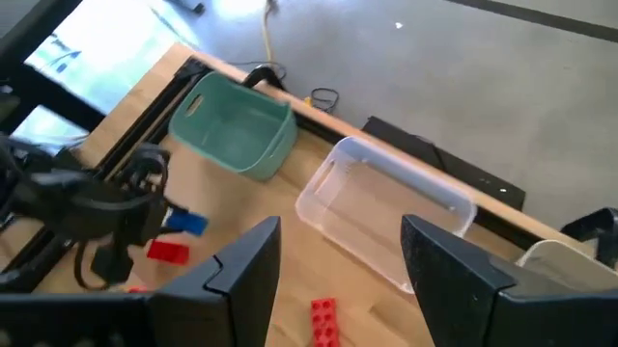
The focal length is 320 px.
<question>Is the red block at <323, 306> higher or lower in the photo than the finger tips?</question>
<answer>In the photo, the red block at <323, 306> appears lower than the finger tips.</answer>
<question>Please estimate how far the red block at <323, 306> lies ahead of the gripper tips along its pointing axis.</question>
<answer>Looks like 240 millimeters.</answer>
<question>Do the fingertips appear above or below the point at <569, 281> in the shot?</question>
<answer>In the shot, the fingertips are above the point at <569, 281>.</answer>
